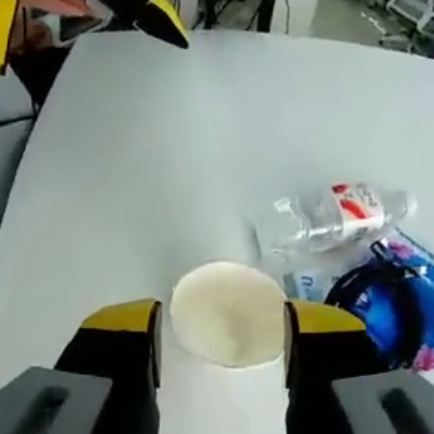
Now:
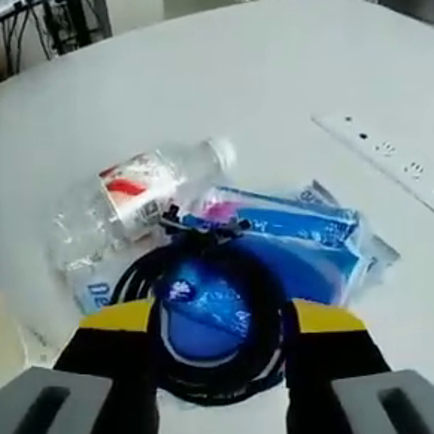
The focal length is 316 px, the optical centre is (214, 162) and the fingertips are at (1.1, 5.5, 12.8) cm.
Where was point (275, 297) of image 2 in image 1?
[418, 326]
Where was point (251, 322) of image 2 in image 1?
[395, 339]
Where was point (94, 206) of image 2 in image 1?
[322, 212]
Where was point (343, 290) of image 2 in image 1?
out of view
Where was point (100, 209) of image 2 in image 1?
[330, 218]
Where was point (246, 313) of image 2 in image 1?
[394, 332]
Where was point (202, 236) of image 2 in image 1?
[395, 267]
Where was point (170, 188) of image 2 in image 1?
[380, 222]
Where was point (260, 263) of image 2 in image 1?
[417, 298]
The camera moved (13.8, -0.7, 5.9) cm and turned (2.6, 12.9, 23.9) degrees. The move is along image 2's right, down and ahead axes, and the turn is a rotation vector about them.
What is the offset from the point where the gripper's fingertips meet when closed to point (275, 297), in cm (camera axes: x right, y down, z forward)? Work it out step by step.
Match in image 1: (418, 326)
Lens distortion: too large to triangulate
Depth by eye ≈ 18.1 cm
Right of the camera ≈ 3.8 cm
Down from the camera ≈ 8.4 cm
Offset = (right, down, depth) - fingertips = (3.8, 8.4, 18.1) - (1.1, 5.5, 12.8) = (2.7, 2.9, 5.3) cm
Between the fingers? no
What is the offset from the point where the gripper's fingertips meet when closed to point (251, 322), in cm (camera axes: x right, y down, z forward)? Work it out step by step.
Match in image 1: (395, 339)
Lens distortion: too large to triangulate
Depth by eye ≈ 17.8 cm
Right of the camera ≈ 2.3 cm
Down from the camera ≈ 10.1 cm
Offset = (right, down, depth) - fingertips = (2.3, 10.1, 17.8) - (1.1, 5.5, 12.8) = (1.2, 4.6, 5.0) cm
Between the fingers? no
